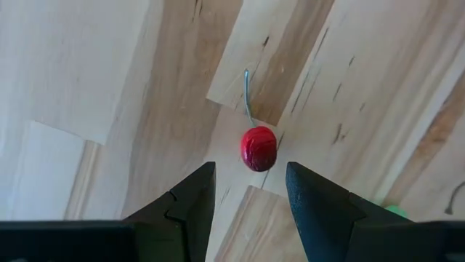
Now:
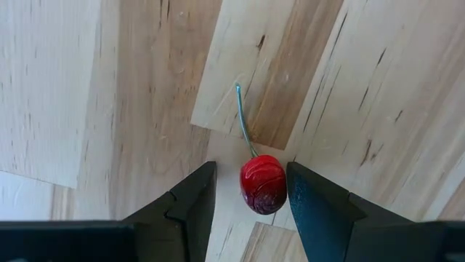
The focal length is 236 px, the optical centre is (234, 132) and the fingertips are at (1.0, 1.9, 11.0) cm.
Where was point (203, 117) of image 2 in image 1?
[217, 94]
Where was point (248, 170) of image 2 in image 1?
[248, 135]
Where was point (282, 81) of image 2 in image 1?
[279, 72]
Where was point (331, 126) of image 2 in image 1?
[312, 112]
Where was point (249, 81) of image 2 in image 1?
[254, 70]
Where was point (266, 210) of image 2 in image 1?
[260, 167]
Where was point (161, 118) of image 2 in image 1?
[183, 92]
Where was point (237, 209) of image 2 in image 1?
[235, 170]
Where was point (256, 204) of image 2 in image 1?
[253, 160]
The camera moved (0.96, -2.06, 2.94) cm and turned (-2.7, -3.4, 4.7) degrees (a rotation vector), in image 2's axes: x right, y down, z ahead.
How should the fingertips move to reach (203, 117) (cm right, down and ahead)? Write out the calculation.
Match in image 1: (217, 94)
Lens distortion: small
With the camera's turn undone = (217, 94) rotated by (2.7, 3.4, -4.7) degrees = (227, 84)
Shift in y = 84 − 117 = -33 px
Pixels from centre = 84 − 132 = -48 px
Depth = (focal length × move down − pixels from centre × move ahead) / shift = (236 × (-2.06) − (-48) × 2.94) / (-33) = (-486.16 − (-141.12)) / (-33) = -345.04 / (-33) = 10.5 cm
Right of the camera = (x − centre x) × depth / focal length = (203 − 234) × 10.5 / 236 = -1.4 cm
Down from the camera = (y − centre y) × depth / focal length = (117 − 132) × 10.5 / 236 = -0.7 cm
Offset = (right, down, depth) − fingertips = (-1.4, -0.7, 10.5) − (1.0, 1.9, 11.0) = (-2.4, -2.6, -0.5) cm
Between the fingers? no
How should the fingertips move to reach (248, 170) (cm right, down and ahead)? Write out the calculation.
Match in image 1: (248, 135)
Lens distortion: small
With the camera's turn undone = (248, 135) rotated by (2.7, 3.4, -4.7) degrees = (262, 122)
Shift in y = 122 − 170 = -48 px
Pixels from centre = 122 − 132 = -10 px
Depth = (focal length × move down − pixels from centre × move ahead) / shift = (236 × (-2.06) − (-10) × 2.94) / (-48) = (-486.16 − (-29.4)) / (-48) = -456.76 / (-48) = 9.5 cm
Right of the camera = (x − centre x) × depth / focal length = (248 − 234) × 9.5 / 236 = 0.6 cm
Down from the camera = (y − centre y) × depth / focal length = (170 − 132) × 9.5 / 236 = 1.5 cm
Offset = (right, down, depth) − fingertips = (0.6, 1.5, 9.5) − (1.0, 1.9, 11.0) = (-0.4, -0.4, -1.5) cm
Between the fingers? yes
